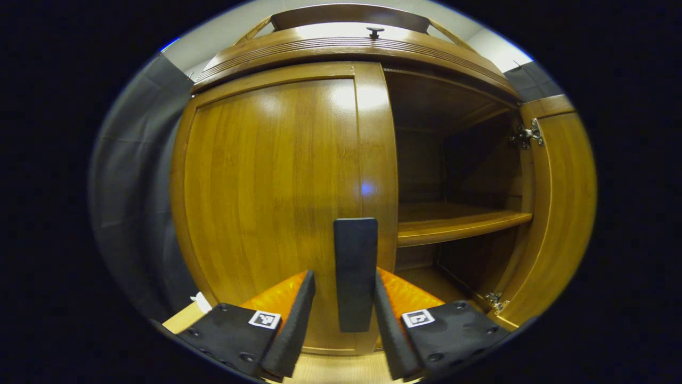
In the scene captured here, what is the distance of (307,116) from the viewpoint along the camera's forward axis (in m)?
0.147

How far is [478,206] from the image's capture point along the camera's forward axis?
11.77 inches

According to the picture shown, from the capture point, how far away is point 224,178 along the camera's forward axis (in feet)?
0.498

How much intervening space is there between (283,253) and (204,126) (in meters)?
0.200

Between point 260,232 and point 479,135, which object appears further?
point 479,135

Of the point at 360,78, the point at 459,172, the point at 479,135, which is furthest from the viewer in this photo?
the point at 459,172

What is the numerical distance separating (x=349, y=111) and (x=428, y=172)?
422 mm

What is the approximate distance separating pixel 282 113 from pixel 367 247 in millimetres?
160

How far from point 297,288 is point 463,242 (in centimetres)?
48.6

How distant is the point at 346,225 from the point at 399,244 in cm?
7.3

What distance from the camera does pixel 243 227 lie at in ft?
0.511

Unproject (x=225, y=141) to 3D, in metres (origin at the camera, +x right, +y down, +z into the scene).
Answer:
(-0.127, -0.067, 0.148)

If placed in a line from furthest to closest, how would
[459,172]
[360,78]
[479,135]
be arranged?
[459,172] → [479,135] → [360,78]

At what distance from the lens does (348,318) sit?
0.404 ft

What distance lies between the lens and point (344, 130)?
14.9 cm

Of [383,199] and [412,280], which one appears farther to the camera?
[412,280]

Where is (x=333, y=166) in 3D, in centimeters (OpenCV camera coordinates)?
(-0.7, -3.0, 15.1)

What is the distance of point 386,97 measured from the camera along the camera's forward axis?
5.65 inches

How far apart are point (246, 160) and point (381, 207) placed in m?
0.142

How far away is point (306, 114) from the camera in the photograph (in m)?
0.147

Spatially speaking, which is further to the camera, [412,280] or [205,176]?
[412,280]

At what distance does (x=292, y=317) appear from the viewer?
0.070 metres

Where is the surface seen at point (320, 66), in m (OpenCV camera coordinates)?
(-0.023, -0.163, 0.138)
